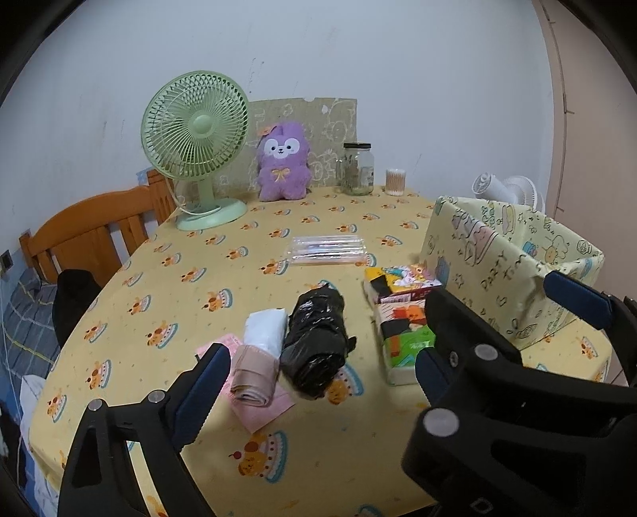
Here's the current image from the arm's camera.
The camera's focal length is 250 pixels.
the cotton-swab cup at pixel (395, 182) z-depth: 24.1 inches
the patterned paper box at pixel (513, 274) z-depth: 5.4 inches
the colourful box at pixel (402, 282) z-depth: 9.6 inches
the purple plush at pixel (282, 160) z-depth: 21.8 inches
the green desk fan at pixel (197, 146) z-depth: 13.8 inches
the green tissue pack at pixel (402, 341) z-depth: 6.8 inches
nearest to cam (the spot at pixel (327, 302)|the spot at pixel (412, 271)): the spot at pixel (327, 302)
